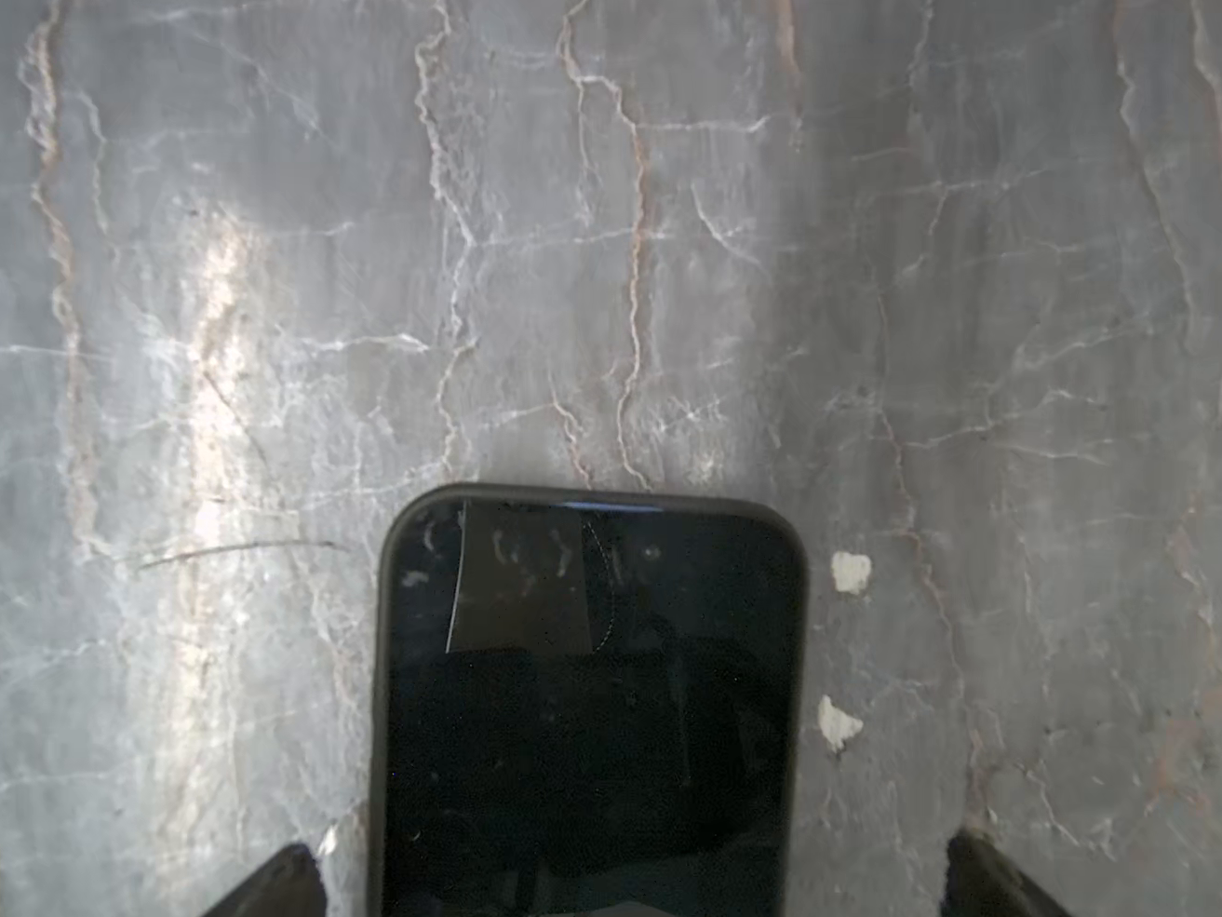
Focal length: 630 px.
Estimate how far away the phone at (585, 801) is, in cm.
12.1
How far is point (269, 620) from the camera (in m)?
0.108
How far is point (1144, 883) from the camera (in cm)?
14.9
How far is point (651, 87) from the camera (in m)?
0.115
